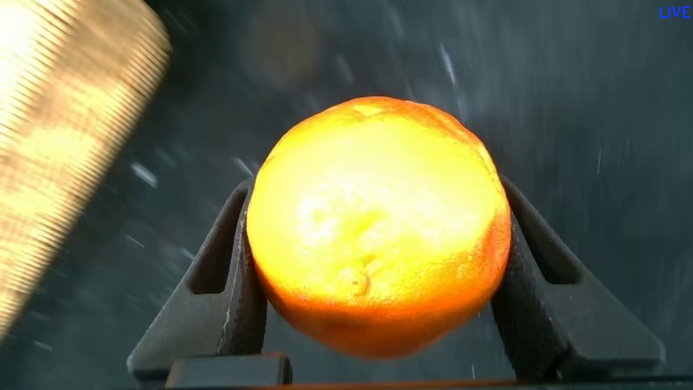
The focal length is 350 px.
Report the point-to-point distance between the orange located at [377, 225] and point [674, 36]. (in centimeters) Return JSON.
{"result_cm": 21.8}
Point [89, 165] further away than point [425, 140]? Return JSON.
{"result": true}
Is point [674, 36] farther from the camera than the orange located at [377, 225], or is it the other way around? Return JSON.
{"result": "point [674, 36]"}
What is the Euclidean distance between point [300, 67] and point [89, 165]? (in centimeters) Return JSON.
{"result_cm": 12.1}
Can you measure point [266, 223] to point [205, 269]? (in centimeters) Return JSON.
{"result_cm": 2.1}
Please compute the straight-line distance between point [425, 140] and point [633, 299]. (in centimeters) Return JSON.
{"result_cm": 18.4}
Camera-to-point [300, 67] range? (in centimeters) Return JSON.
{"result_cm": 18.4}
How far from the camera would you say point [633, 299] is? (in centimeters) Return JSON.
{"result_cm": 18.5}
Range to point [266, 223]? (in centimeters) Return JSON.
{"result_cm": 8.5}
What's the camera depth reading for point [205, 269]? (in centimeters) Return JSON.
{"result_cm": 8.9}
